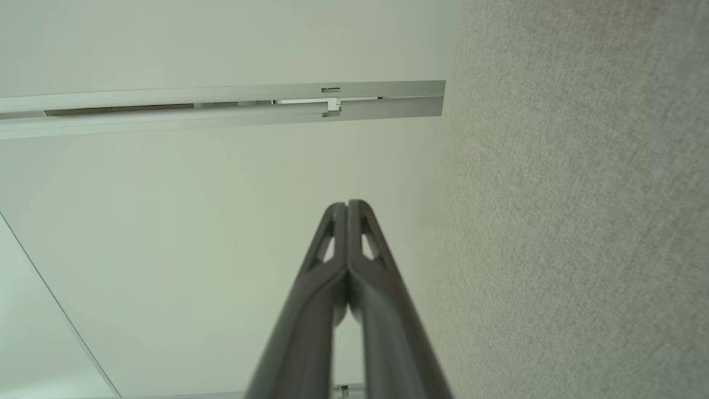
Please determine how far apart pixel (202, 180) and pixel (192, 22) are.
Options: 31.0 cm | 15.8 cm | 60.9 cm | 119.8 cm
31.0 cm
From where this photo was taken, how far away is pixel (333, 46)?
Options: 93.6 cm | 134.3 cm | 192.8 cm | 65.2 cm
65.2 cm
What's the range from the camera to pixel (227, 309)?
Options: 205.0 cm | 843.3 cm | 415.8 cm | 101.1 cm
101.1 cm
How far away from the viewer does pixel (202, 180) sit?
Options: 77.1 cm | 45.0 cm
77.1 cm
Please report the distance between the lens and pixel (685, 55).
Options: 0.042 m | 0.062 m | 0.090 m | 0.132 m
0.132 m
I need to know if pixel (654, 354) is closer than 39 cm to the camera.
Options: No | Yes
Yes
